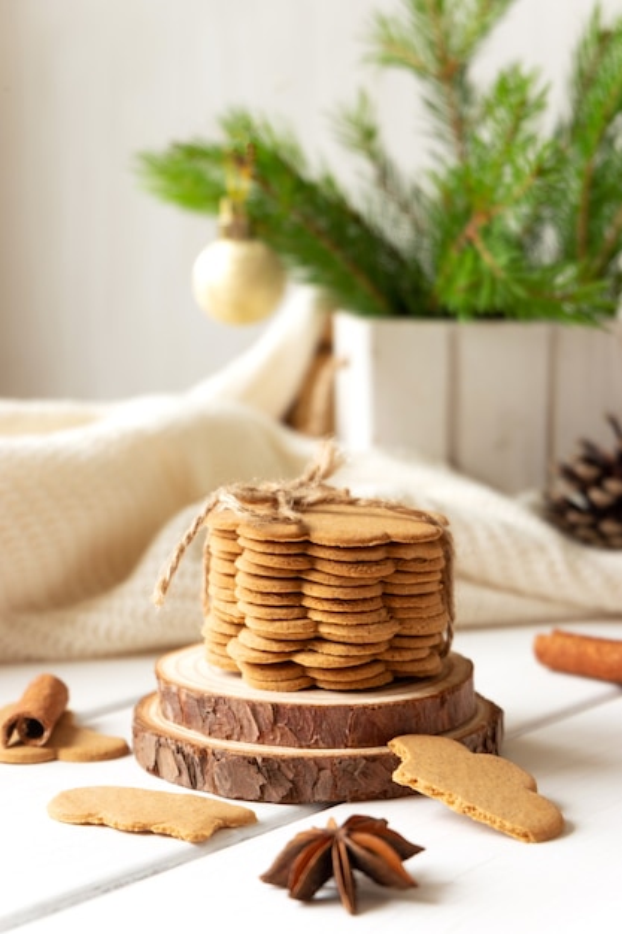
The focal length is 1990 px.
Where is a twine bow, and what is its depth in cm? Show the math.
Position in the image: (264, 505)
Edges: (155, 585), (342, 461)
Span in pixels = √((342 − 155)² + (585 − 461)²) = 224 px
Physical span ≈ 5.4 cm
Distance = focal length × physical span ÷ span in pixels = 1990 × 5.4 ÷ 224 = 48.0 cm
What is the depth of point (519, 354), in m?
0.76
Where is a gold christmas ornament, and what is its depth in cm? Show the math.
Position in the image: (237, 261)
Edges: (236, 160), (237, 324)
Span in pixels = √((237 − 236)² + (324 − 160)²) = 164 px
Physical span ≈ 6.2 cm
Distance = focal length × physical span ÷ span in pixels = 1990 × 6.2 ÷ 164 = 75.2 cm
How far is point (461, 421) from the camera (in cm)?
76.5
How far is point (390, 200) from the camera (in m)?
0.79
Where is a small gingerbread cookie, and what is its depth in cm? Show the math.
Position in the image: (148, 812)
Edges: (49, 803), (255, 821)
Span in pixels = √((255 − 49)² + (821 − 803)²) = 207 px
Physical span ≈ 4.5 cm
Distance = focal length × physical span ÷ span in pixels = 1990 × 4.5 ÷ 207 = 43.3 cm
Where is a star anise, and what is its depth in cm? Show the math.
Position in the image: (343, 858)
Edges: (263, 873), (422, 848)
Span in pixels = √((422 − 263)² + (873 − 848)²) = 161 px
Physical span ≈ 3.2 cm
Distance = focal length × physical span ÷ span in pixels = 1990 × 3.2 ÷ 161 = 39.6 cm
